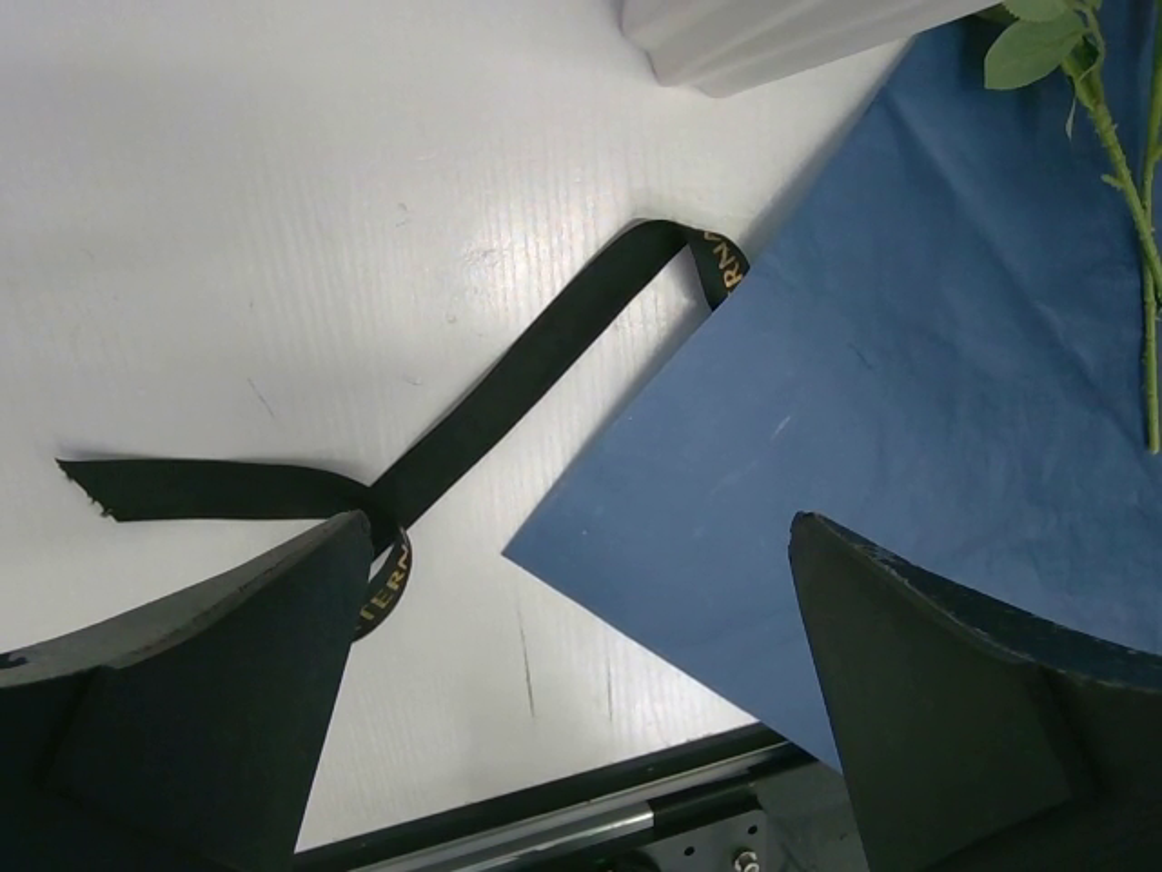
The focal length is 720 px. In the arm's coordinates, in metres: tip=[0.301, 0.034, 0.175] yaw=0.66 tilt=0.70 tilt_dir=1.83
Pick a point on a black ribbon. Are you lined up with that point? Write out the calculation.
Black ribbon: at (131, 489)
Going straight down, the gripper lands at: (464, 400)
Error right in the image ≈ -0.126 m
Error up in the image ≈ -0.027 m
Image right, in the arm's axes = (cos(yaw), sin(yaw)) = (cos(0.66), sin(0.66)) = (0.790, 0.613)
Image up, in the arm's axes = (-sin(yaw), cos(yaw)) = (-0.613, 0.790)
Move = error right × image right + error up × image up = -0.126 × (0.790, 0.613) + (-0.027) × (-0.613, 0.790) = (-0.083, -0.099) m
New position = tip + move = (0.301, 0.034) + (-0.083, -0.099) = (0.218, -0.065) m
Distance to move = √((-0.083)² + (-0.099)²) = 0.129 m
Lined up (within 0.02 m)? 0.129 ≥ 0.02, so no
